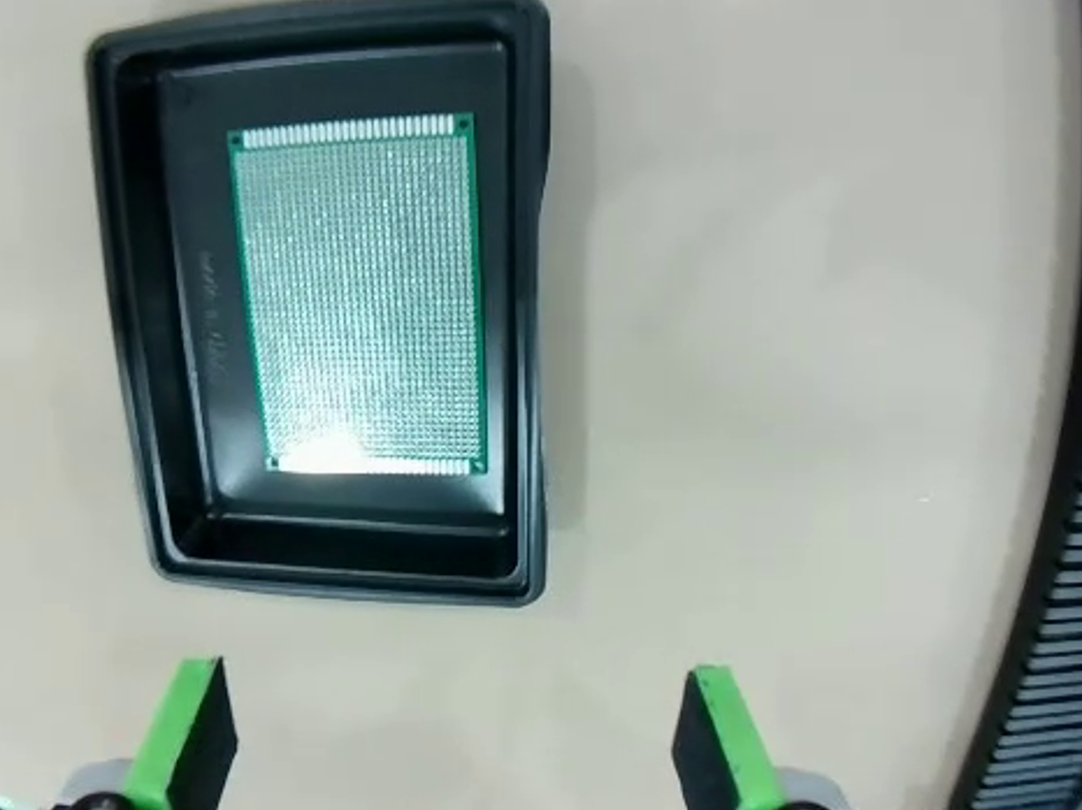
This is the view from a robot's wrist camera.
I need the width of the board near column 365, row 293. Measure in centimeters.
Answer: My estimate is 7.9cm.
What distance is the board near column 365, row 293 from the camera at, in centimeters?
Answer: 26.6cm, roughly.
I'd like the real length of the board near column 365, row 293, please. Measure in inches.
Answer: I'd put the board near column 365, row 293 at 4.7in.
